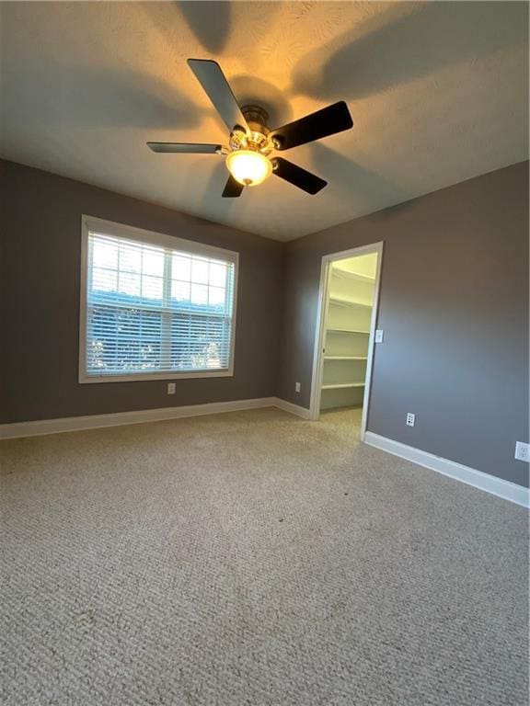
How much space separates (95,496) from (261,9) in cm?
261

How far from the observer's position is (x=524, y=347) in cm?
201

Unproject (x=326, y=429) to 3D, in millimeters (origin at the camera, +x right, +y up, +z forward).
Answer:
(711, -893, 3326)

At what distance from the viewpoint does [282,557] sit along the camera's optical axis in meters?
1.38

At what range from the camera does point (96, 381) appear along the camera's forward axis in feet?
9.54

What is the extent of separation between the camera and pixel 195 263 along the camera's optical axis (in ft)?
11.2

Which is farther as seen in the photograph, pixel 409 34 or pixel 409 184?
pixel 409 184

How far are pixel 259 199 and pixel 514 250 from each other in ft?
6.97

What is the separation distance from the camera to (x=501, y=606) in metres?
1.20

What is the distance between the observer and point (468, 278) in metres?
2.28

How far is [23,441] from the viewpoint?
250cm

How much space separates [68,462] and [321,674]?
2.11 metres

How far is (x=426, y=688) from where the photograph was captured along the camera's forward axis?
0.89 meters

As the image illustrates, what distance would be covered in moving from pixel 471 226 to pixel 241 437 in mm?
2716

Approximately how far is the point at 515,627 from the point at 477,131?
253 cm

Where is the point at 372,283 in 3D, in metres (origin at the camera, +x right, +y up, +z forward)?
(1.66, 1.08, 4.43)

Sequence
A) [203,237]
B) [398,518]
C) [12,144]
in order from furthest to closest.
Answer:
[203,237] > [12,144] > [398,518]

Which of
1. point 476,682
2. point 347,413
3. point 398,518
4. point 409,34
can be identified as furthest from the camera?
point 347,413

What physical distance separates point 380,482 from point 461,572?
2.68ft

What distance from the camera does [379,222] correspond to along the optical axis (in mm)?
2904

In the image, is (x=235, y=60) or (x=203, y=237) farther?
(x=203, y=237)

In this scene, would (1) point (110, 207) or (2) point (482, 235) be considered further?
(1) point (110, 207)

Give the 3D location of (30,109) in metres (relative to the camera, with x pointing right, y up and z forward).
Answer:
(-1.49, 1.54, 1.82)
